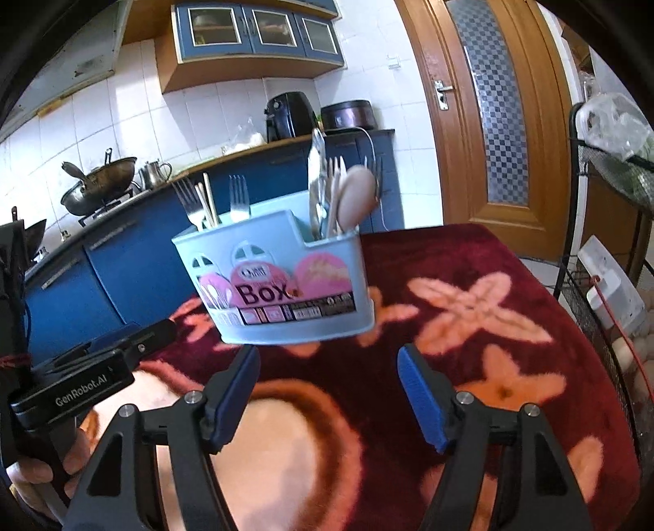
[request] How far apart are pixel <265, 160> and pixel <530, 267> in real space, point to point (centimetres)?
[reply] 147
[request] What's the depth of pixel <265, 160> in this frame (centimetres)?
[reply] 79
[request] camera to pixel <530, 267> distance pls
Report lengths in centimetres.
[reply] 110
[request] Distance, pixel <272, 74> to pixel <213, 181> (centimetres)?
[reply] 107
[request] Distance from pixel <256, 240> to pixel <221, 109> (centimetres)?
[reply] 133
[request] What's the camera's distance to pixel <221, 109> (centimetres)?
[reply] 103
[request] How far is pixel <213, 181> beyond pixel <269, 466> as seen from the camera (centimetres)?
[reply] 54
